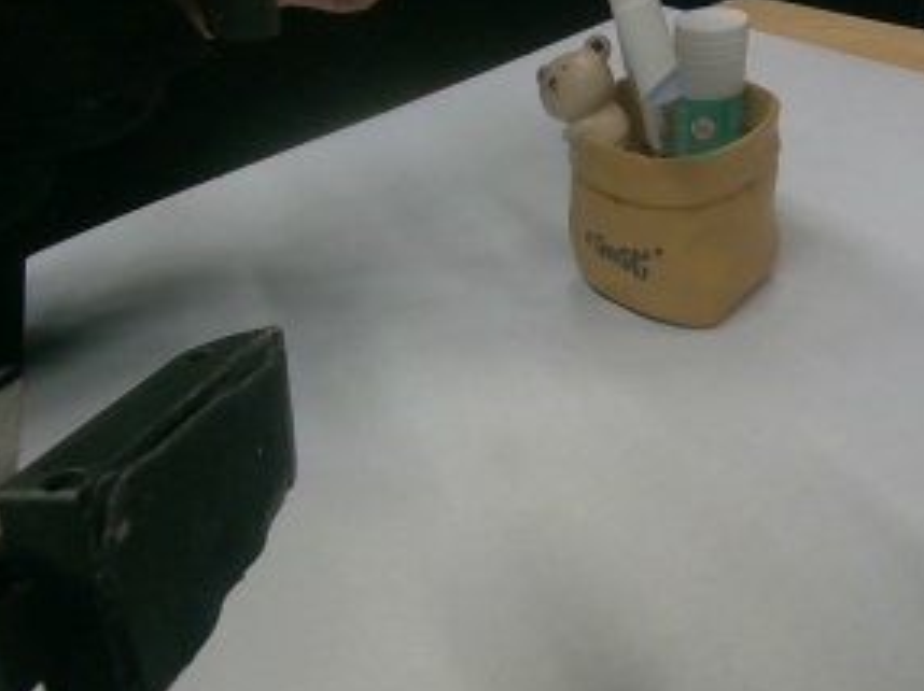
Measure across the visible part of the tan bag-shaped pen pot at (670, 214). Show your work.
True span ≈ 7.5 cm
Opposite edges: (573, 205), (773, 205)
Span in the image = 773 - 573 = 200 px
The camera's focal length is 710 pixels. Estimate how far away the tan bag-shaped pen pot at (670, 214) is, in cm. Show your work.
Depth = focal length · true span / span in the image = 710 · 7.5 / 200 = 26.6 cm
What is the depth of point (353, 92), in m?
0.73
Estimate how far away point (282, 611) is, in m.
0.22
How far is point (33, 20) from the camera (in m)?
0.22
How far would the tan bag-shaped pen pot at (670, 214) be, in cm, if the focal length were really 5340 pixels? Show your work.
Depth = focal length · true span / span in the image = 5340 · 7.5 / 200 = 200.2 cm
